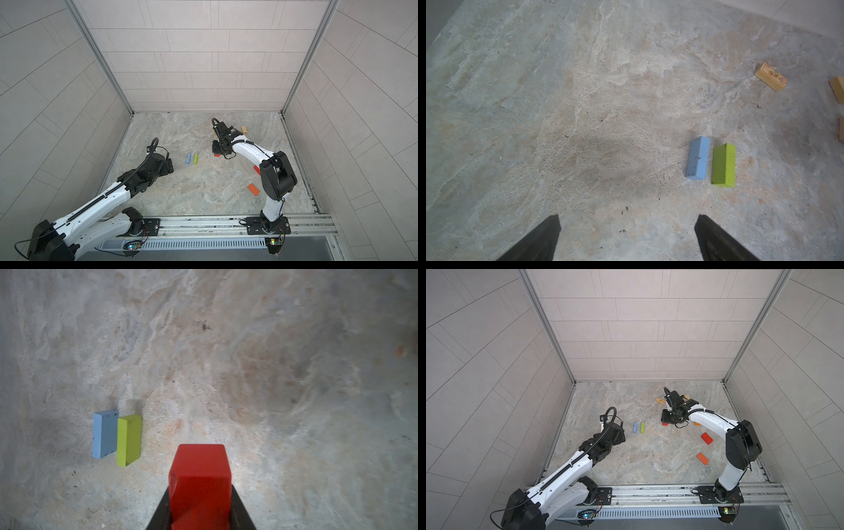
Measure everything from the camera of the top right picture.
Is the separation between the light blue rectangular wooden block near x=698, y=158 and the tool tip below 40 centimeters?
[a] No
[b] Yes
[b] Yes
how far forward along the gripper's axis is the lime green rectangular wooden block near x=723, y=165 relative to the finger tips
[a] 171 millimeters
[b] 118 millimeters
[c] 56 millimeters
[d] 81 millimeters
[b] 118 millimeters
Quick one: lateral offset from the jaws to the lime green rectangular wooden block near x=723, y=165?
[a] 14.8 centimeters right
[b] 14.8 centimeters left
[a] 14.8 centimeters right
